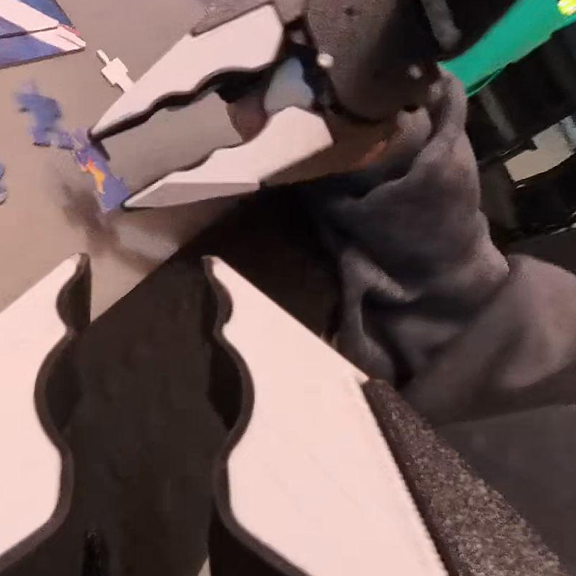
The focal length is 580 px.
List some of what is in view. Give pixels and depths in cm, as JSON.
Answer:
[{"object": "dark grey sleeve", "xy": [435, 279], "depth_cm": 42.5}]

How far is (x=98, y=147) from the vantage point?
0.267 meters

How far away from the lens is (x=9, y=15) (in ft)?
0.954

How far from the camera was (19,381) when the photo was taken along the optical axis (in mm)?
85

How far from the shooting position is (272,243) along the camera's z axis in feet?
1.345

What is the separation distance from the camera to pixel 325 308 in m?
0.421

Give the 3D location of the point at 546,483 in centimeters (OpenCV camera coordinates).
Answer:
(11.6, 9.5, 30.7)

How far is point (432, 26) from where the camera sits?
291 millimetres

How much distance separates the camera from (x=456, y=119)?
1.221 feet

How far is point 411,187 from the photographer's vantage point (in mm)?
384
